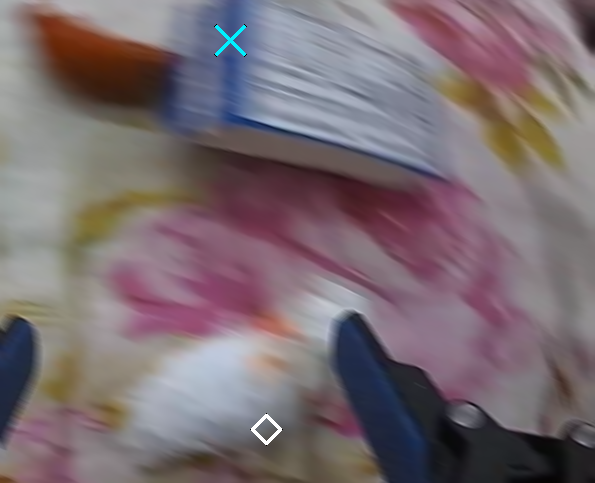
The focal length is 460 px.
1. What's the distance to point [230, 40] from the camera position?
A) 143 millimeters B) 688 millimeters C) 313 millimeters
A
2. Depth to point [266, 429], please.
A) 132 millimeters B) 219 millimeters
A
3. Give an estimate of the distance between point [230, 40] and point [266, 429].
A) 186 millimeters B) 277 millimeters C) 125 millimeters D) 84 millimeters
C
